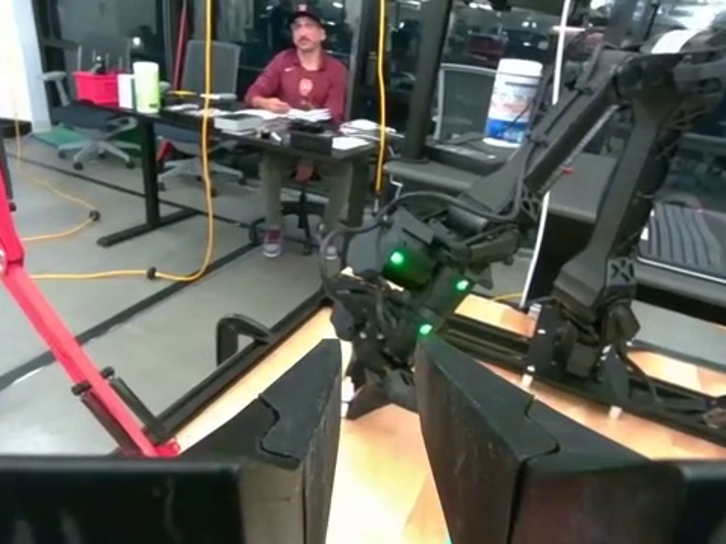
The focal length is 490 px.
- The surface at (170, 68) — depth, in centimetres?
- 343.3 cm
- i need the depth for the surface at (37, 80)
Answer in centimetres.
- 424.7 cm
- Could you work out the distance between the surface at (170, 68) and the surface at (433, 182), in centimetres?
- 311.6 cm
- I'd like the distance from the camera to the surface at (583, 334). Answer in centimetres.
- 62.8 cm
